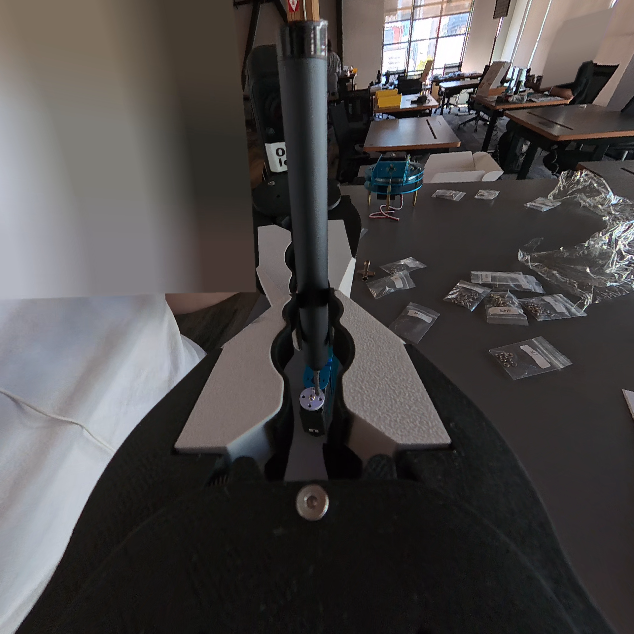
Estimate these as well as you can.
ok so the small black servo at (314, 416) and the blue round assembly at (393, 175), which one is further away from the camera in this shot

the blue round assembly

checking depth order, the long dark grey screwdriver at (305, 171) or the small cross wrench at (366, 274) nearer the camera?

the long dark grey screwdriver

Which is the far one, point (515, 85) or point (562, 508)?

point (515, 85)

Distance of point (539, 39) from the lens?

~474.5 centimeters

If I drew a straight line from point (562, 508) to the blue round assembly at (393, 175), how long would it be?

~51.5 centimeters

Estimate the real-world distance between the long dark grey screwdriver at (305, 171) and the small black servo at (314, 416).

~17.6 centimeters

How far off is point (353, 239) from whoever took this picture?

~19.3 centimeters

For the log: distance between point (539, 39) and the small cross wrench at (366, 274)?

~759.9 centimeters

